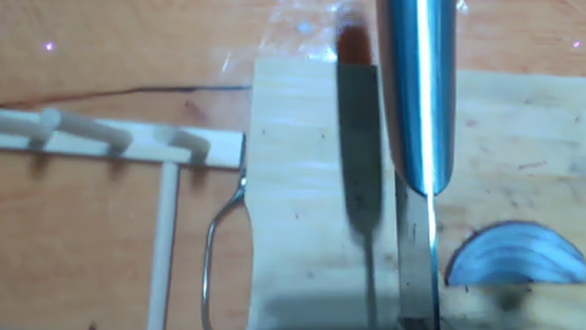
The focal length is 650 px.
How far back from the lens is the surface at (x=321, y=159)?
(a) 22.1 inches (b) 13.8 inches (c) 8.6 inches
(b) 13.8 inches

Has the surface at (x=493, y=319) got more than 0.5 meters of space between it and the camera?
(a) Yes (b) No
(b) No

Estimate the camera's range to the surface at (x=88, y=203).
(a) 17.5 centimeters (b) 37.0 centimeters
(b) 37.0 centimeters

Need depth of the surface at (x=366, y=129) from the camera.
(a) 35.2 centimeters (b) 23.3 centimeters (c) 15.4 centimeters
(a) 35.2 centimeters

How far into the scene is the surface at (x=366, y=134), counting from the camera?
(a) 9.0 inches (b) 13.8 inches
(b) 13.8 inches

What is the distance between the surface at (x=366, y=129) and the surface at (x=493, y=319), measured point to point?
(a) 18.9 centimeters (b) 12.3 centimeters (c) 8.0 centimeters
(b) 12.3 centimeters

